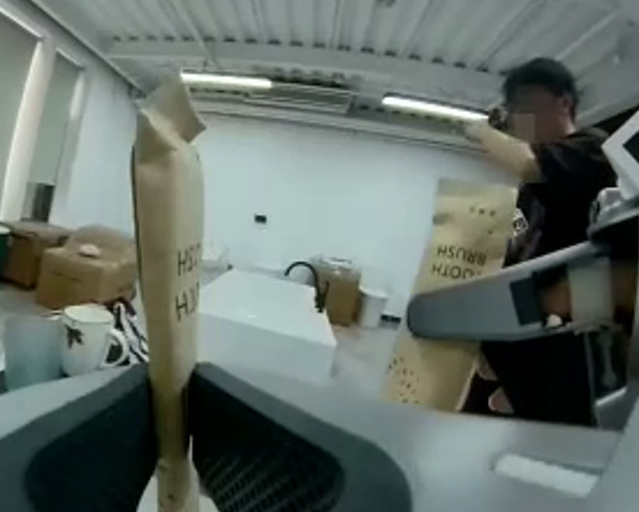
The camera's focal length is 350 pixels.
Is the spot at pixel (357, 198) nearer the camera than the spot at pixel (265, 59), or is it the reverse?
Should be the spot at pixel (265, 59).
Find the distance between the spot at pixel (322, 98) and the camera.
Approximately 4.3 m.
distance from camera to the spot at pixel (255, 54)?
Looks like 3.3 m.
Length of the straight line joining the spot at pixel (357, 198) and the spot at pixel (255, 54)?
Around 2.3 m.
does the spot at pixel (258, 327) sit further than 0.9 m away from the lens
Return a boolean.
True
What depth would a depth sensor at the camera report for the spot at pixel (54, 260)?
I'd estimate 2.2 m.
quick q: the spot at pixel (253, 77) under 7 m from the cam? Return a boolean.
True
